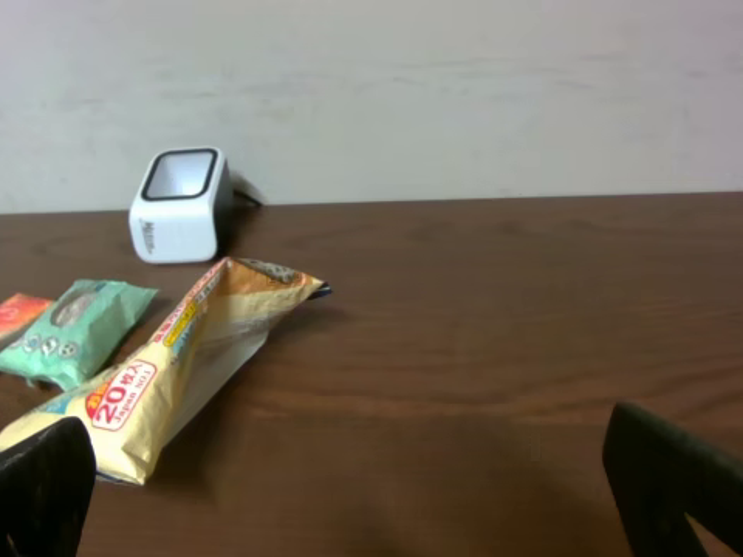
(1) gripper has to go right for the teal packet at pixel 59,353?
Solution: no
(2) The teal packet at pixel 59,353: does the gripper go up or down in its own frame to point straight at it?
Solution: down
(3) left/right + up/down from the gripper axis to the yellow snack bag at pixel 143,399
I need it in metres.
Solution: 0.10 to the left, 0.09 down
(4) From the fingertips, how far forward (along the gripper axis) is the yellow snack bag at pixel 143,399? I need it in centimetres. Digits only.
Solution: 13
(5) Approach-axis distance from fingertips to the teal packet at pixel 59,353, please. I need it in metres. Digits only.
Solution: 0.23
